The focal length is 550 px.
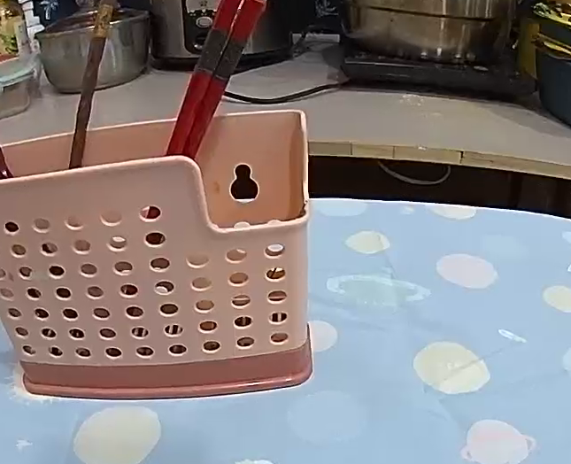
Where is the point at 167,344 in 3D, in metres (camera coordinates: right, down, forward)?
(-0.065, 0.060, 0.292)

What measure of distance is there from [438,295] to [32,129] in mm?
571

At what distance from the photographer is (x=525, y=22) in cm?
82.6

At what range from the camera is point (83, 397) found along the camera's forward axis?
0.31m

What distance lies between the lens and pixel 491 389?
0.992 feet

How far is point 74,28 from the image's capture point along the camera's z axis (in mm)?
769

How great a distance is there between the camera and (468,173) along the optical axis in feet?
1.98

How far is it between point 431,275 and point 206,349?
0.19 meters

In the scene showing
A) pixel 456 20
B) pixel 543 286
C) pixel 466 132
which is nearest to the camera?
pixel 543 286

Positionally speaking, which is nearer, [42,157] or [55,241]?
[55,241]

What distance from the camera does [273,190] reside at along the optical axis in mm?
316

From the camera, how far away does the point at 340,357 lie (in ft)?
1.09

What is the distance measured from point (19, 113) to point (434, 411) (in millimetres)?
737

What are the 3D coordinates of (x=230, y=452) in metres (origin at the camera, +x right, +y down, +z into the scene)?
(-0.029, 0.114, 0.269)

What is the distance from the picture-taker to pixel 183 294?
0.28 m

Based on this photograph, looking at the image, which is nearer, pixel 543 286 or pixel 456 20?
pixel 543 286

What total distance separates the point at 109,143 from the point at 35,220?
0.220 ft

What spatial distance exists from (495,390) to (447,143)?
1.111 feet

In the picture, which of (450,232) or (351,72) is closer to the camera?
(450,232)

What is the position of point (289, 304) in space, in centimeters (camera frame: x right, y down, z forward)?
(0.2, 3.8, 29.0)

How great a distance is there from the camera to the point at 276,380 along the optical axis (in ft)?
1.02

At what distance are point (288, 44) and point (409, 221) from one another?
0.54m

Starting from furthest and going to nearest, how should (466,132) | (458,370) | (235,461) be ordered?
(466,132), (458,370), (235,461)
